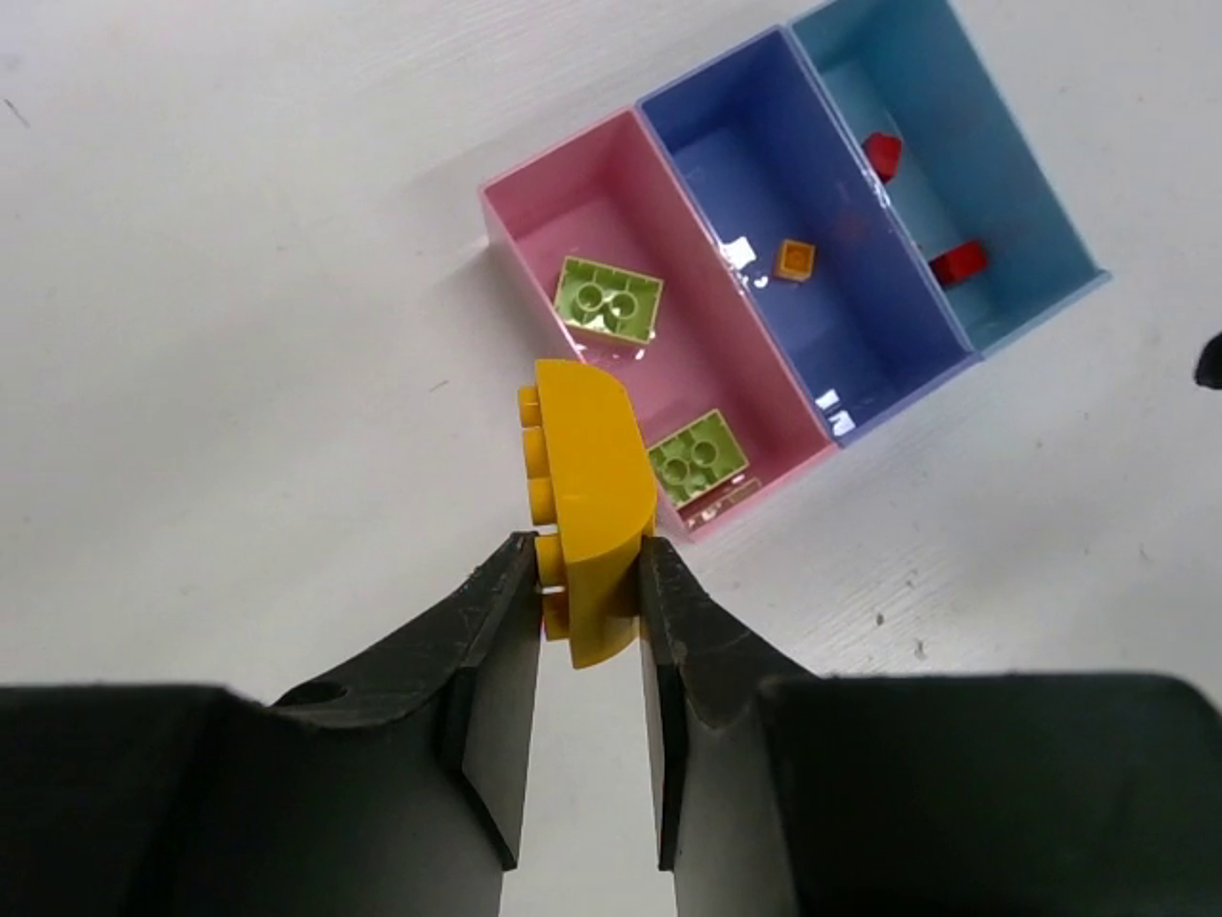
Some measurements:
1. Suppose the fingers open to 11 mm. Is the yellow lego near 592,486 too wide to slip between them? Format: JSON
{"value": true}
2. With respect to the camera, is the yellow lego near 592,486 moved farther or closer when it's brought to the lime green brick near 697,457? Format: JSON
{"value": "farther"}
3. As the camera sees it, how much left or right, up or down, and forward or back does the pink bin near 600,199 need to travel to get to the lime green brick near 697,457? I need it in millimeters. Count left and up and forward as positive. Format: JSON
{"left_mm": -47, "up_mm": -128, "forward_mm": -12}
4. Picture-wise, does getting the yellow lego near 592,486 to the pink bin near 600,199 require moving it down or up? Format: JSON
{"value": "up"}
